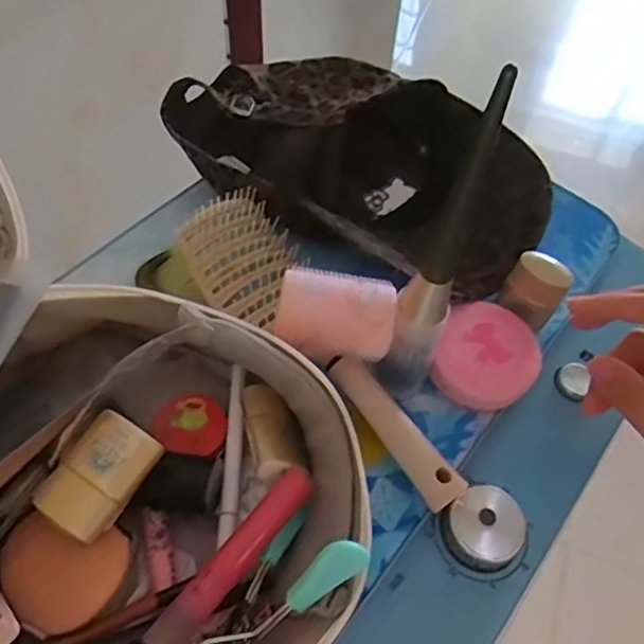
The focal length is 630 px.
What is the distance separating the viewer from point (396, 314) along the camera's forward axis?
344 millimetres

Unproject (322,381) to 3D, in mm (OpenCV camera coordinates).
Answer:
(0, 30, 315)

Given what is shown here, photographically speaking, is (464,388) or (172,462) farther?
(464,388)

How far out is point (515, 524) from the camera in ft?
1.184

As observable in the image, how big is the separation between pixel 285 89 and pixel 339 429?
31.7 centimetres

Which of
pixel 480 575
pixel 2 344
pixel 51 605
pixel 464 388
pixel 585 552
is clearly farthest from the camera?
pixel 585 552

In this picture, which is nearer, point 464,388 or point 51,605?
point 51,605

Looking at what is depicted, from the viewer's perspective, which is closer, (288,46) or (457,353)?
(457,353)

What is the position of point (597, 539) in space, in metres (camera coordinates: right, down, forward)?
(0.582, 0.459, 1.322)

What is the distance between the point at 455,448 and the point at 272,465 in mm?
125

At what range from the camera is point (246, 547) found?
295 millimetres

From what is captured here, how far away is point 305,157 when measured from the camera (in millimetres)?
462

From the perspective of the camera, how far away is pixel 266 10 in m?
1.670

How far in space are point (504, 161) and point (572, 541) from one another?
114.4 centimetres

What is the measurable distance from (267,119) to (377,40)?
1331mm

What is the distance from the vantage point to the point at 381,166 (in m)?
0.490

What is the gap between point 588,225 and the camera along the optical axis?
49.5 cm

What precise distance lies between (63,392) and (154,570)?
0.419 feet

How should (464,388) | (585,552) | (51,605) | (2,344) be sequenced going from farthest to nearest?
(585,552) > (464,388) > (2,344) > (51,605)

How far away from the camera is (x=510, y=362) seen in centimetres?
40.1

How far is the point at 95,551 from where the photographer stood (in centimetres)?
30.0

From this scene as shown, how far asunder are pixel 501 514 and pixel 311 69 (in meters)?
0.377

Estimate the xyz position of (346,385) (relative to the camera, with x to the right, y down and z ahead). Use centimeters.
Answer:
(1.5, 3.7, 37.3)
